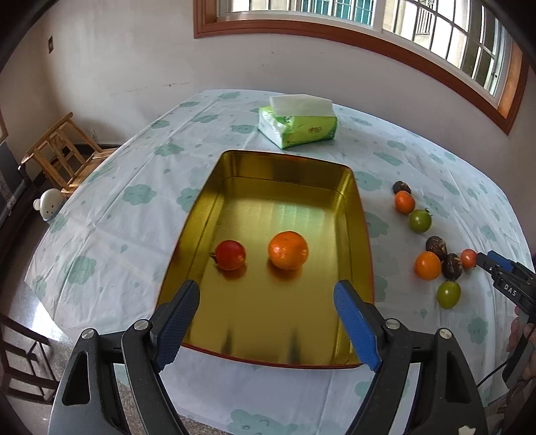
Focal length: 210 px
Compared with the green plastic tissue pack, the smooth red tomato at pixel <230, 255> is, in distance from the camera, closer.
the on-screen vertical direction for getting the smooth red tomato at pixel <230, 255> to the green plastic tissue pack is up
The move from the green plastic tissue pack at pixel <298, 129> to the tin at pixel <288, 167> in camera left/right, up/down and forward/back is 2.6 centimetres to the left, 9.2 centimetres down and 6.0 centimetres back.
